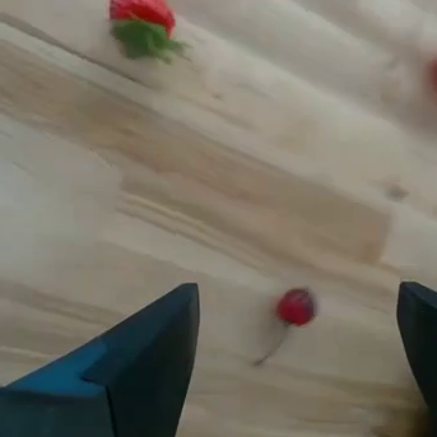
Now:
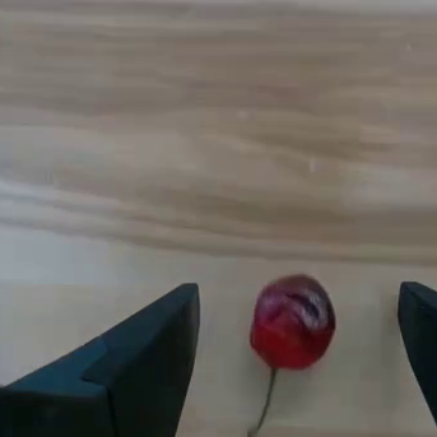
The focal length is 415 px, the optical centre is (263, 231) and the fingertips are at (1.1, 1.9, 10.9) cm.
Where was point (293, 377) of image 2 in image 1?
[295, 331]
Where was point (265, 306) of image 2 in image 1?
[294, 292]
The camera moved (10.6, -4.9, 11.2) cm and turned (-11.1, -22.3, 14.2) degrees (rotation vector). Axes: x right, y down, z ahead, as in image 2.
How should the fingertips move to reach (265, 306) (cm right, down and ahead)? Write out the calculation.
Match in image 1: (294, 292)
Lens distortion: small
Without the rotation = (294, 292) rotated by (11.1, 22.3, -14.2) degrees = (474, 181)
Parallax in x = 474 - 265 = 209 px
Pixels from centre = 474 - 263 = 211 px
Depth = (focal length * move right - pixels from centre * move ahead) / parallax = (415 * 10.6 - 211 * 11.2) / 209 = (4399 - 2363.2) / 209 = 2035.8 / 209 = 9.7 cm
Right of the camera = (x - centre x) * depth / focal length = (265 - 263) * 9.7 / 415 = 0.0 cm
Down from the camera = (y - centre y) * depth / focal length = (306 - 231) * 9.7 / 415 = 1.8 cm
Offset = (right, down, depth) - fingertips = (0.0, 1.8, 9.7) - (1.1, 1.9, 10.9) = (-1.1, -0.1, -1.2) cm
If I closed now, would that point be between the fingertips? yes
